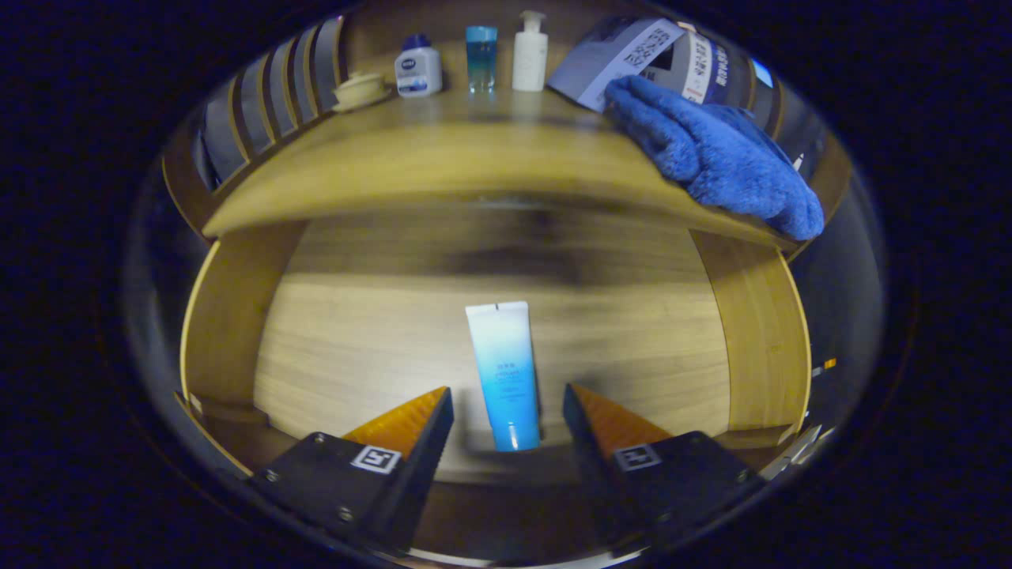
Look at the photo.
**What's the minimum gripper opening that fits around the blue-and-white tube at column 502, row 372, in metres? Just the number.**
0.036

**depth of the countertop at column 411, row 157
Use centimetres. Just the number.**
13.1

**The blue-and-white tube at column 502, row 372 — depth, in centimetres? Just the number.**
16.1

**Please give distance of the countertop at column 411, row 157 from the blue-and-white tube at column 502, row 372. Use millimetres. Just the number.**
168

